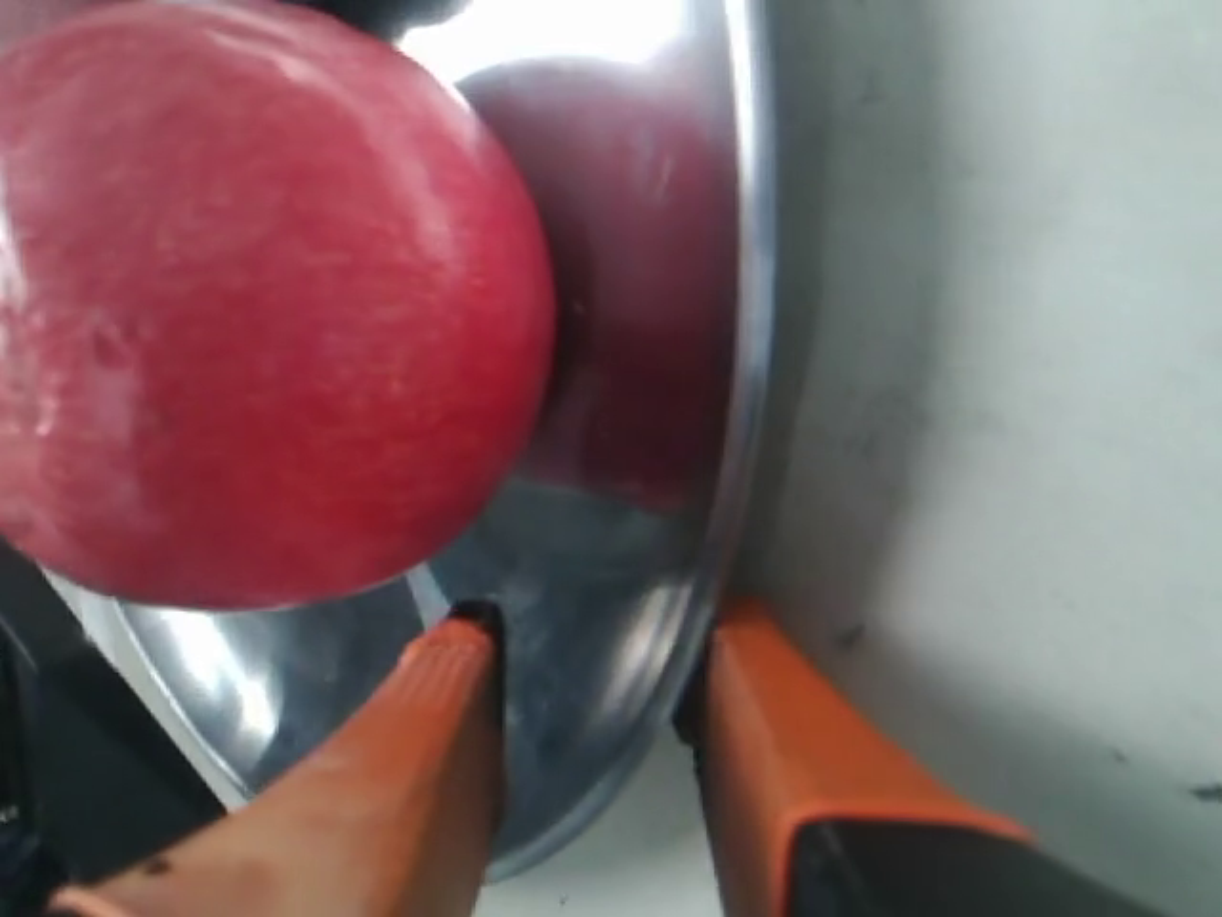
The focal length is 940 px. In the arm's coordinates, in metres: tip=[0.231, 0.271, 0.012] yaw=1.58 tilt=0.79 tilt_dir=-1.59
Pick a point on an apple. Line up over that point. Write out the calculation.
Apple: at (251, 287)
Spot straight below the gripper: (670, 632)
Gap right in the image ≈ -0.023 m
Gap up in the image ≈ 0.049 m
Image right, in the arm's axes = (cos(yaw), sin(yaw)) = (cos(1.58), sin(1.58)) = (-0.009, 1.000)
Image up, in the arm's axes = (-sin(yaw), cos(yaw)) = (-1.000, -0.009)
Move = gap right * image right + gap up * image up = -0.023 * (-0.009, 1.000) + 0.049 * (-1.000, -0.009) = (-0.049, -0.023) m
New position = tip + move = (0.231, 0.271) + (-0.049, -0.023) = (0.182, 0.248) m
Distance to move = sqrt((-0.049)^2 + (-0.023)^2) = 0.054 m
Lined up before the move (within 0.02 m)? 0.054 >= 0.02, so no
